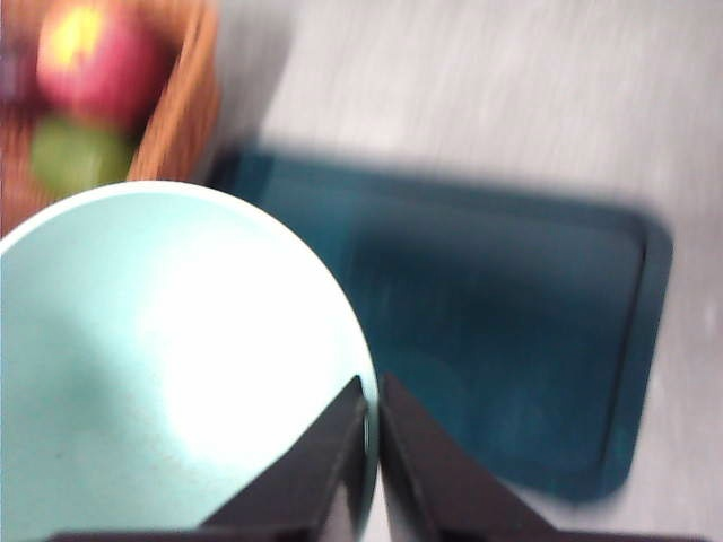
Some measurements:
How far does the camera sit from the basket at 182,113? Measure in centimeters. About 28 centimeters from the camera.
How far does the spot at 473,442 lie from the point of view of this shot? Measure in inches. It's roughly 10 inches from the lens.
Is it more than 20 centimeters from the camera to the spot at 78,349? no
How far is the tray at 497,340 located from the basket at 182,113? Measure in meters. That's roughly 0.21 meters.
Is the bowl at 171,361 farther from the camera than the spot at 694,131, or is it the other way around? The spot at 694,131 is farther.
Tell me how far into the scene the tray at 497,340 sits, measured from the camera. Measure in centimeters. Somewhere near 26 centimeters.
